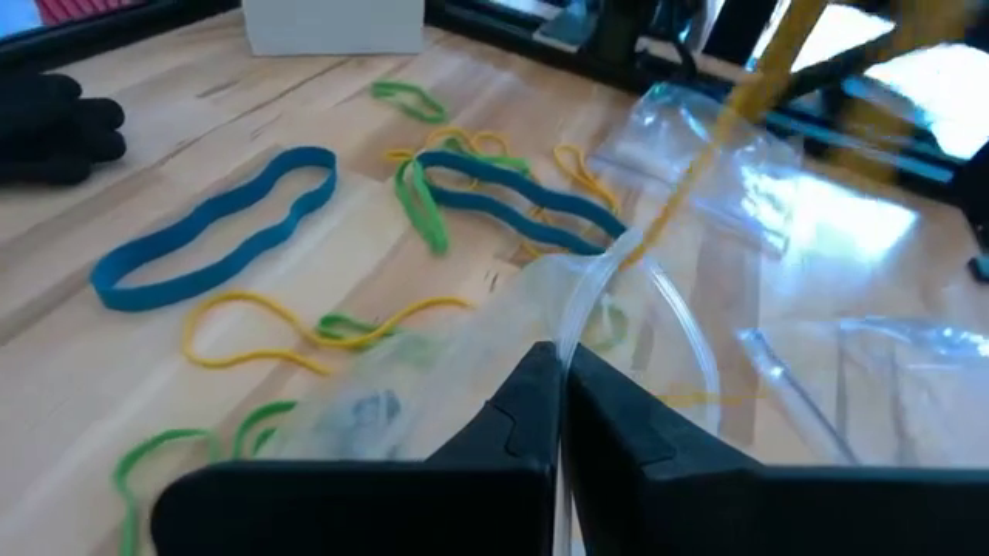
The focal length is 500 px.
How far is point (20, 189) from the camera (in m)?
0.286
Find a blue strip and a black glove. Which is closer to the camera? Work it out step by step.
Blue strip: at (142, 298), depth ~ 24.3 cm
Black glove: at (59, 136), depth ~ 28.8 cm
Depths: 24.3 < 28.8
Answer: blue strip
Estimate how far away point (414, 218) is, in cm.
32.4
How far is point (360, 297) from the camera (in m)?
0.275
